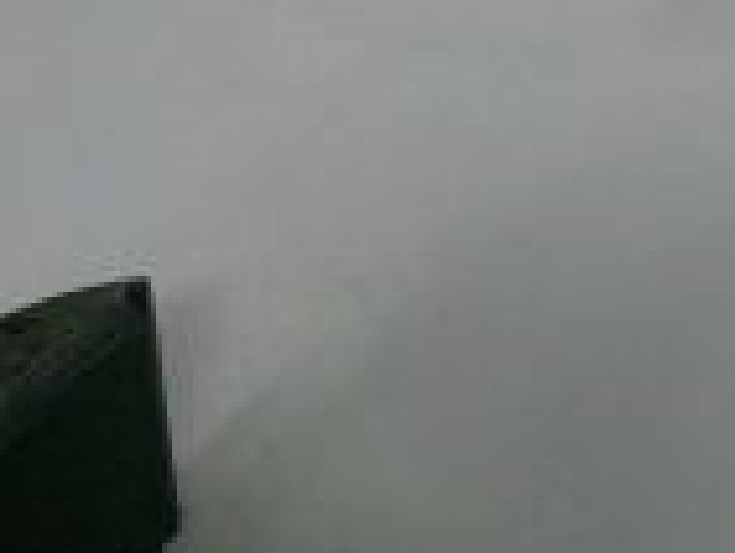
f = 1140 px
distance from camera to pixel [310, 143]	12.0 cm
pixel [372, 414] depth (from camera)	10.7 cm
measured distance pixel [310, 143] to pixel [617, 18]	3.6 cm
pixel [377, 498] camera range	10.4 cm
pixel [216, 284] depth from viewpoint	11.6 cm
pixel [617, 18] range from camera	12.0 cm
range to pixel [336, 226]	11.6 cm
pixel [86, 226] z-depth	12.1 cm
